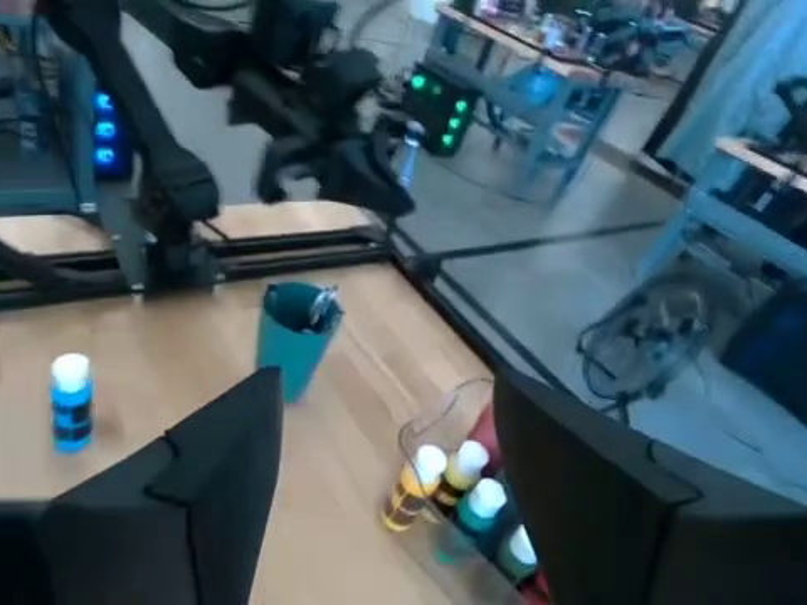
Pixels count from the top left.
For the arm to point straight at the cap located at (486, 498), its up/down shift in the gripper's own frame is 11 in down.
The approach depth from the fingertips to the blue paint bottle located at (71, 368) is about 12 in.
The horizontal offset in the image from the tool tip to the cap located at (486, 498) is 4 in to the right.
The horizontal offset in the image from the tool tip to the blue paint bottle located at (71, 368) is 9 in to the left.
Along the tool axis, the cap located at (486, 498) sits beyond the tool tip by 11 in.
